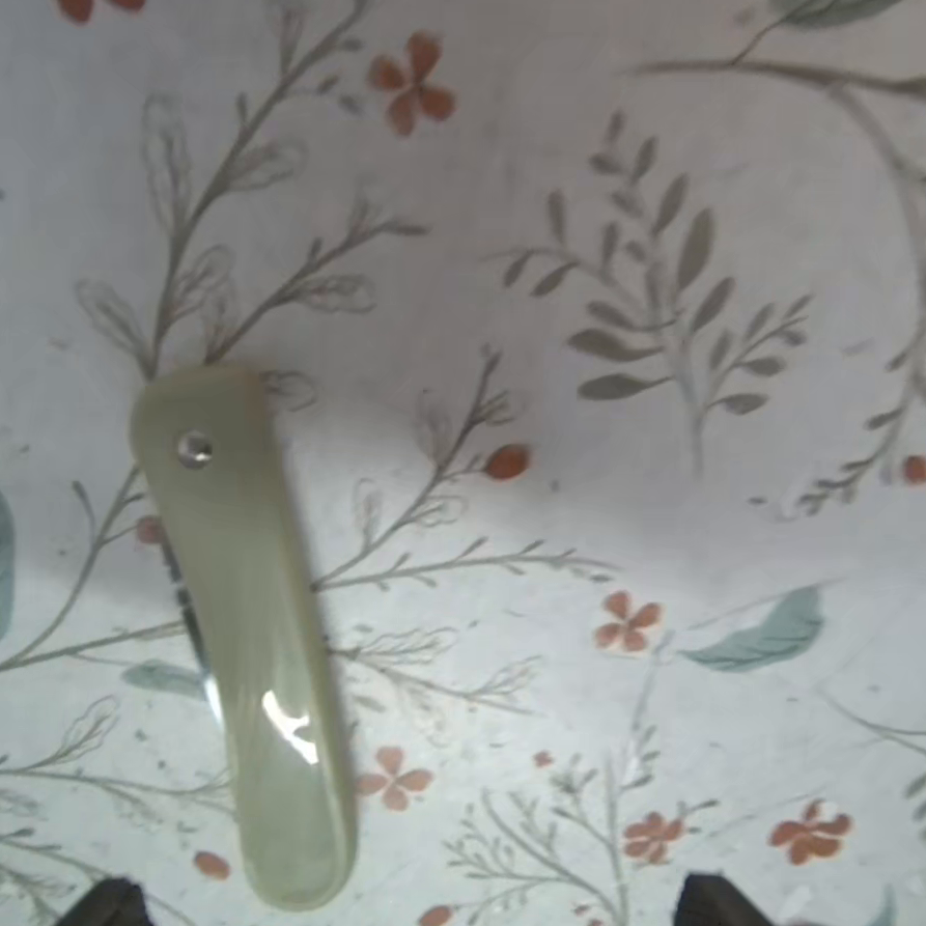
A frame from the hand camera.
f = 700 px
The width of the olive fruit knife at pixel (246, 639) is 0.024 metres.
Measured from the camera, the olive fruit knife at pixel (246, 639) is 0.128 metres away.
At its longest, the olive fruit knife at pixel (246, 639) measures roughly 0.106 metres.
